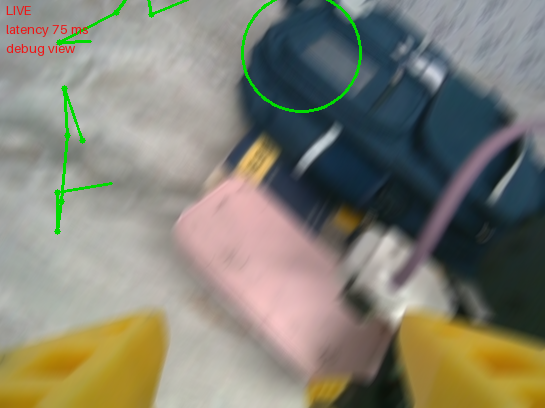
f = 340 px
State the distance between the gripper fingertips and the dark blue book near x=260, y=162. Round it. 30 cm
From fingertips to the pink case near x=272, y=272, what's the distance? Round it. 19 cm
